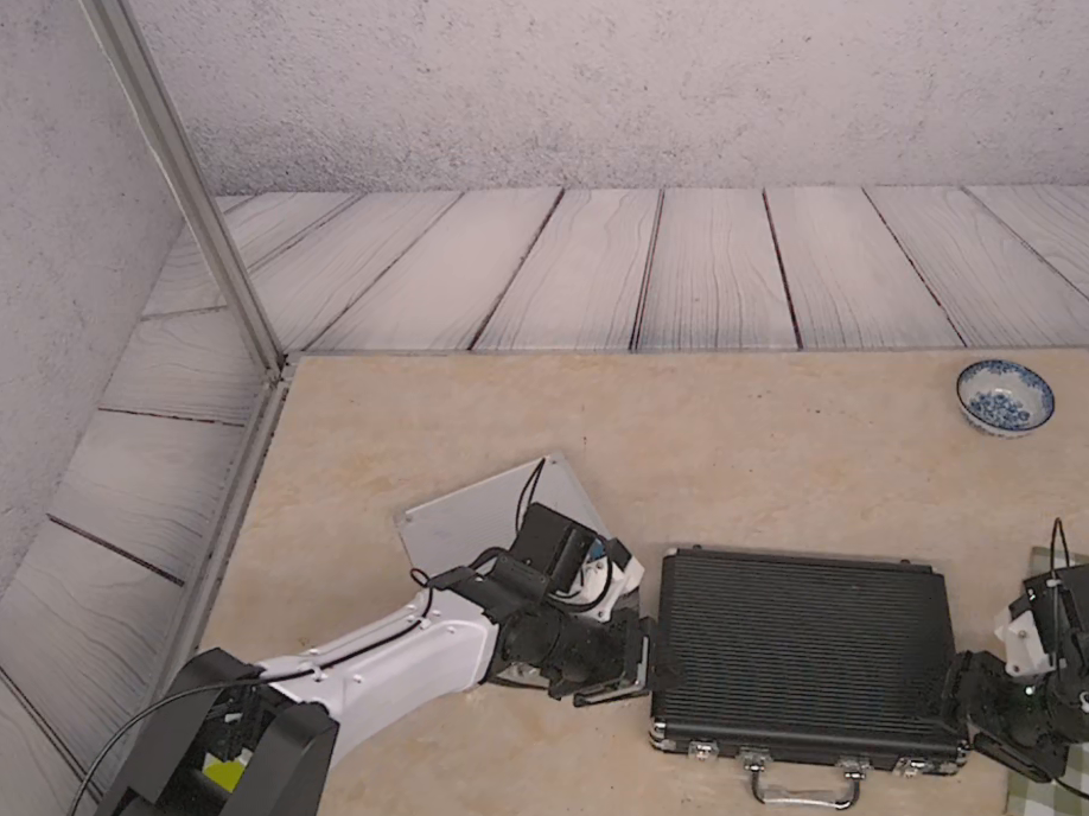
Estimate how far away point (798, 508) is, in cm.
107.5
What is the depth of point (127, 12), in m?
0.898
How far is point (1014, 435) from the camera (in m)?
1.104
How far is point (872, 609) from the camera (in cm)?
92.3
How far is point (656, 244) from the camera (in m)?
1.135
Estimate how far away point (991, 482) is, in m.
1.097
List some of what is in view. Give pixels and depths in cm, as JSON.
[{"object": "blue white porcelain bowl", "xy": [1008, 400], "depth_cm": 115.7}]
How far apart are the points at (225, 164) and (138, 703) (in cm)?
61.1
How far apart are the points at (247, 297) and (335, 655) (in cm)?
78.0
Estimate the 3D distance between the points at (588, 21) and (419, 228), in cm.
34.2
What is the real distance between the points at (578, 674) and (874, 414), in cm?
58.1
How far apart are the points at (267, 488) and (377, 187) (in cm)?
39.3
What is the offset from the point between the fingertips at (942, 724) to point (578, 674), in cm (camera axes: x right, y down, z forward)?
-33.3, -6.4, -6.1
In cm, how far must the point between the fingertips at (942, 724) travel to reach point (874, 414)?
44.6
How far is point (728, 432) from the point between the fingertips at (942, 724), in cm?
45.3
